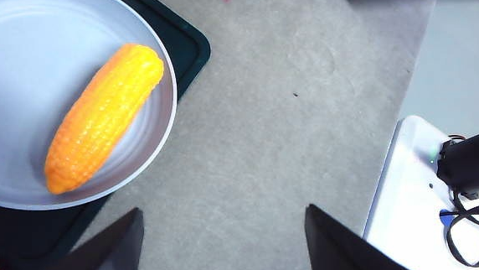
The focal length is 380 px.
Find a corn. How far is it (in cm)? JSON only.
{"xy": [103, 116], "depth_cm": 28.9}
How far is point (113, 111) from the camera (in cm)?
29.3
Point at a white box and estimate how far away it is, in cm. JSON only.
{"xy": [420, 210], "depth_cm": 42.8}
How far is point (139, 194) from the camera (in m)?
0.326
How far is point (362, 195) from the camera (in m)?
0.409
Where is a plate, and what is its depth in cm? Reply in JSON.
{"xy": [1, 33], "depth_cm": 32.5}
